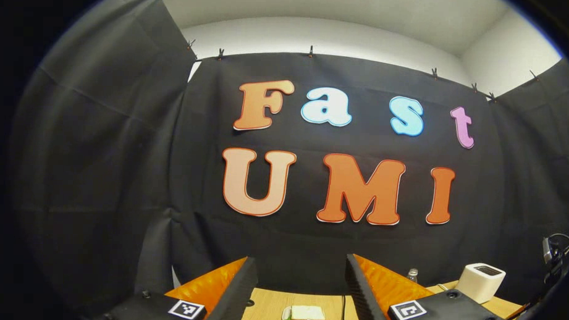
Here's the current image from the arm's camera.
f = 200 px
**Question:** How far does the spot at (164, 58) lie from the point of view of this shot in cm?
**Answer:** 65.1 centimeters

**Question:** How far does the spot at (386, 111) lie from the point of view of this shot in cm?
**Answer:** 77.7 centimeters

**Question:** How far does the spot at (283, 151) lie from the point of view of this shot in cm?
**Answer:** 81.1 centimeters

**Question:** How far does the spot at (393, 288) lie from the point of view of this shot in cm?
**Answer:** 7.4 centimeters

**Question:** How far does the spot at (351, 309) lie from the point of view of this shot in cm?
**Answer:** 47.5 centimeters

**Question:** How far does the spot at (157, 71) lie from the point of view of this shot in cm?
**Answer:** 63.7 centimeters

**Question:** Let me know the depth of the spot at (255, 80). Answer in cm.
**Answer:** 91.3 centimeters

